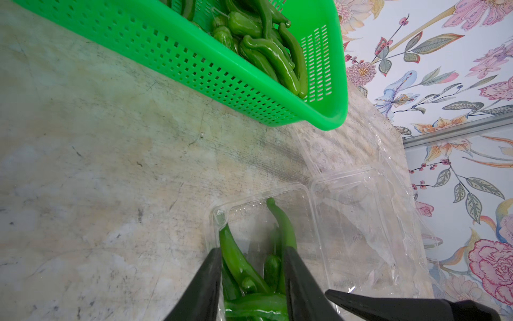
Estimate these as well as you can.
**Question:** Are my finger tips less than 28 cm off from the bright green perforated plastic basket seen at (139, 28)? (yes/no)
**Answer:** Yes

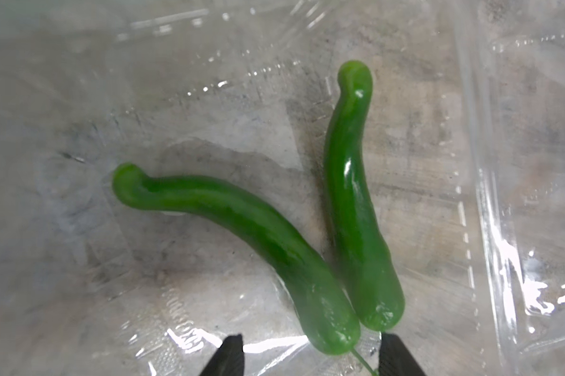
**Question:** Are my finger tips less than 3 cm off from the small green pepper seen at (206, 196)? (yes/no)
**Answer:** No

